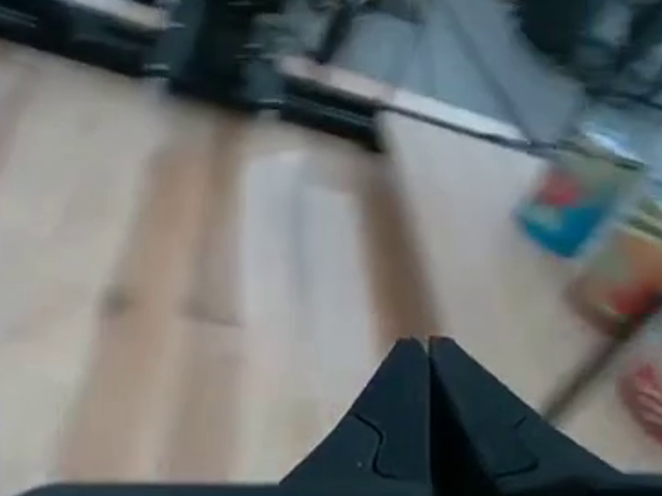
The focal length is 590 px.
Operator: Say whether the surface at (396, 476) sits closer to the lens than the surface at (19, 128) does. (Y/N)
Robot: Y.
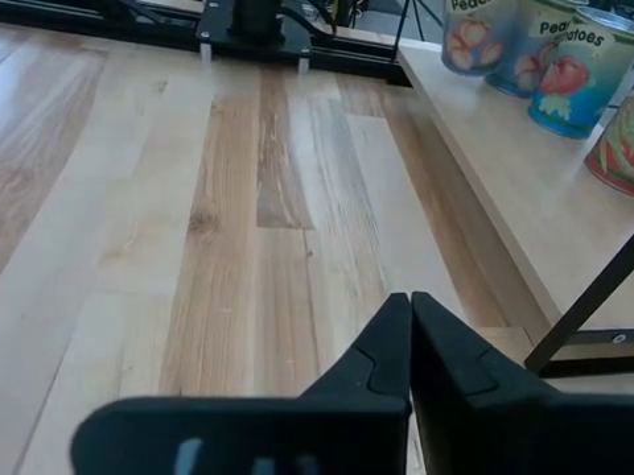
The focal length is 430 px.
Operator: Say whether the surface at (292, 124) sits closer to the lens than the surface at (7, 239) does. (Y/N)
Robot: N.
